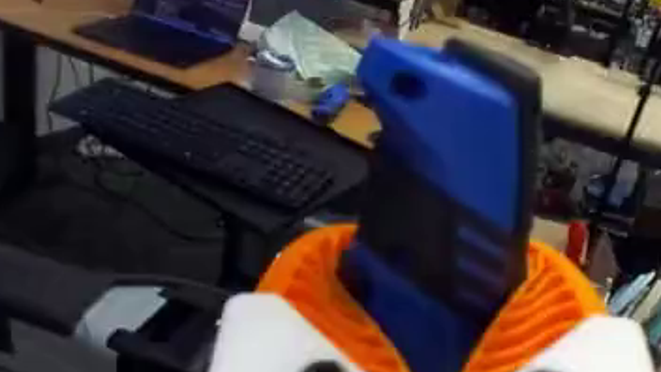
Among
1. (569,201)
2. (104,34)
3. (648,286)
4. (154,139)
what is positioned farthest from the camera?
(569,201)

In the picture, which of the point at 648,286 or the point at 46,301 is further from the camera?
the point at 648,286

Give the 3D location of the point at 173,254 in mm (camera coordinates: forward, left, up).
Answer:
(2263, 491, -219)

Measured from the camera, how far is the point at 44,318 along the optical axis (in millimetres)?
378

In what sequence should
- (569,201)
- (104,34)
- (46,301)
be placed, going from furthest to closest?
(569,201), (104,34), (46,301)

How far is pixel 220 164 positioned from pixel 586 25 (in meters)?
3.027

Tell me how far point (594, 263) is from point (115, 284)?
926 mm

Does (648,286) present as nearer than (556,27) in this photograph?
Yes

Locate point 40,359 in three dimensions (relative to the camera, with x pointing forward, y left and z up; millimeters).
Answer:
(388, 153, -93)

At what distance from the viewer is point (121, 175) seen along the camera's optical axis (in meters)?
2.642

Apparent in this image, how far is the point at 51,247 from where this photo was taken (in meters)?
2.200

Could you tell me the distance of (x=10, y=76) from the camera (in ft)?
7.359

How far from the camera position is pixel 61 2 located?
1.844 m

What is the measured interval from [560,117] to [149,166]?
130.5 cm

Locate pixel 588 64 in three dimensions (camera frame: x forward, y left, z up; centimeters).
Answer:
(251.4, -97.8, 46.1)

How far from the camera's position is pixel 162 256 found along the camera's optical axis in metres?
2.244

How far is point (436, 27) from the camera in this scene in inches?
98.94

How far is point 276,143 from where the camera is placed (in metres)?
1.053

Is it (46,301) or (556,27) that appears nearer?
(46,301)

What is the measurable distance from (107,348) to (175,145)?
0.657 meters

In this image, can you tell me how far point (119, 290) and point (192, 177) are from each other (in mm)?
591

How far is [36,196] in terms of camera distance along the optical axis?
7.977 ft

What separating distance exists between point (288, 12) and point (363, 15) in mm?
309
